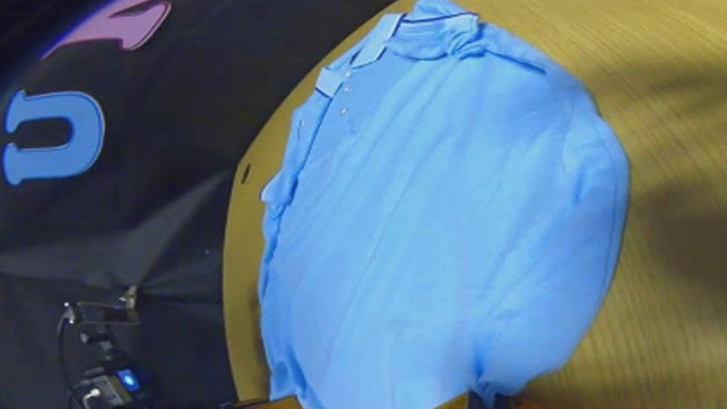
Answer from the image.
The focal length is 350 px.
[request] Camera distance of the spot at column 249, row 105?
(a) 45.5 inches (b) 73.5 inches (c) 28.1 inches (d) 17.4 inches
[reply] c
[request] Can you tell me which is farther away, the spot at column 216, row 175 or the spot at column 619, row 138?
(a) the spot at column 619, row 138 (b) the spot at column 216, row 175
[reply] b
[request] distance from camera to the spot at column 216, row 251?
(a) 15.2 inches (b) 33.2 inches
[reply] b
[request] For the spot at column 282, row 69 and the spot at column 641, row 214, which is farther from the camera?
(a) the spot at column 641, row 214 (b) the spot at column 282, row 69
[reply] b
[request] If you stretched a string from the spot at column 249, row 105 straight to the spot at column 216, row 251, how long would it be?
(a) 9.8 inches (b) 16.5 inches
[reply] b
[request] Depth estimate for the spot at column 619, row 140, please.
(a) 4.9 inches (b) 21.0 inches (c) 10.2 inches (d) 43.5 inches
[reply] a
